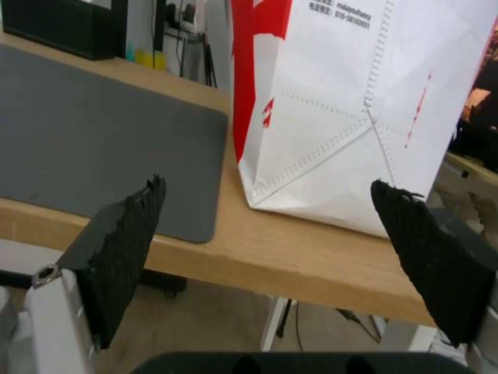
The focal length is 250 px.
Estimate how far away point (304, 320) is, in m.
1.23
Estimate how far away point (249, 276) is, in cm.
19.9
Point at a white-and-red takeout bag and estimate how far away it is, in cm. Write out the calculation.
Position in the image: (350, 90)
Endpoints: (232, 117), (458, 117)
Size in pixels = 458 - 232 = 226 px
Actual size: about 23.1 cm
Distance = focal length * actual size / size in pixels = 250 * 23.1 / 226 = 25.6 cm
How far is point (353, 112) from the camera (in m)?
0.24
